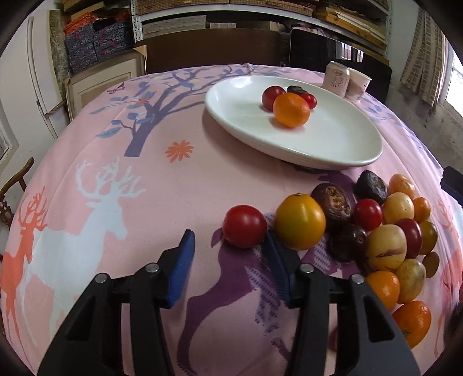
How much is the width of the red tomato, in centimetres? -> 2.9
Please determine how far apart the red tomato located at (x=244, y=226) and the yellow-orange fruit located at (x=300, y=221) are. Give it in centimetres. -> 3.4
